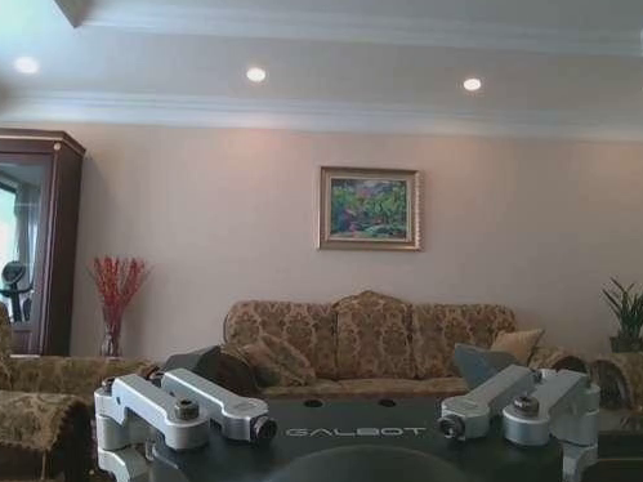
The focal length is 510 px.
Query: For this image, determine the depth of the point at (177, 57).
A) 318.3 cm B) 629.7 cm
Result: A
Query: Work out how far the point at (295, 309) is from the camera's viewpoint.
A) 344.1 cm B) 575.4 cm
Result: A
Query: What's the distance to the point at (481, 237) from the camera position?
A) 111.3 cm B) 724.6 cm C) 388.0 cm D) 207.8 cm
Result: C
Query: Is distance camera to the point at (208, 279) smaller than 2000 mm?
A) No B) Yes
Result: A
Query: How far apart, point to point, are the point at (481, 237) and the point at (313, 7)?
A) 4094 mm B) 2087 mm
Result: B
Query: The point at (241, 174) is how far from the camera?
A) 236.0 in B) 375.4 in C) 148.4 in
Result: C
